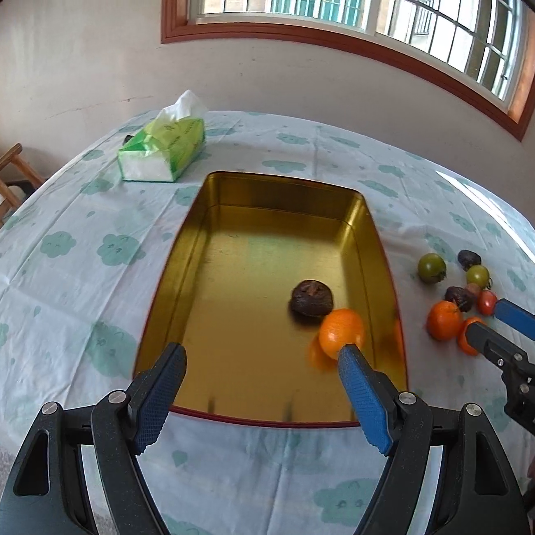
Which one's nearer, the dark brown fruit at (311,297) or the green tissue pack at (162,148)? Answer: the dark brown fruit
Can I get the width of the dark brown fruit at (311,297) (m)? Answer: 0.04m
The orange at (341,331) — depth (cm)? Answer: 18cm
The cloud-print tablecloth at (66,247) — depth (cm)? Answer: 24cm
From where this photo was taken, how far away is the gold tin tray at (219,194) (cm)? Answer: 28cm
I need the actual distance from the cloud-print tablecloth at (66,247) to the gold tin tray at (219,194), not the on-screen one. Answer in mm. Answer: 202mm
